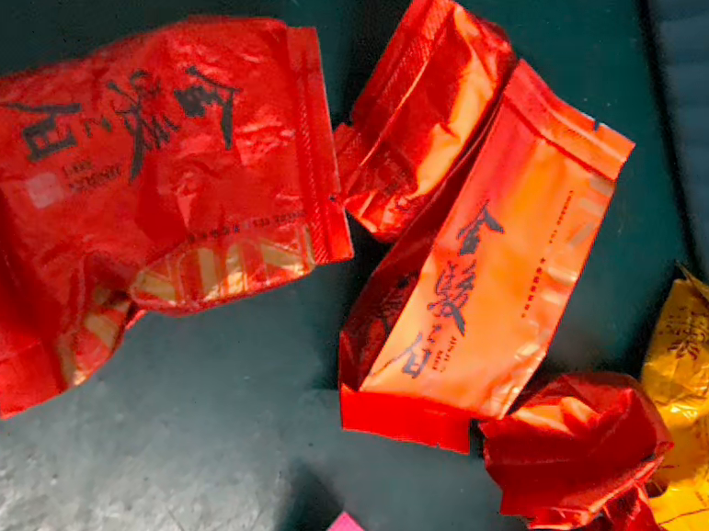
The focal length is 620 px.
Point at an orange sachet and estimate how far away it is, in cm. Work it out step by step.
Position in the image: (448, 333)
Edge pixels: (376, 433), (594, 120)
Size in pixels = sqrt((594 - 376)^2 + (433 - 120)^2) = 381 px
Actual size ≈ 9.9 cm
Depth = focal length * actual size / size in pixels = 620 * 9.9 / 381 = 16.1 cm
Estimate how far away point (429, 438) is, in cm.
18.3
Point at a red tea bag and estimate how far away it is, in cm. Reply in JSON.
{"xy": [129, 183], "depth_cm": 11.7}
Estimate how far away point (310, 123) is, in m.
0.140
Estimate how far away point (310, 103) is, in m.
0.140
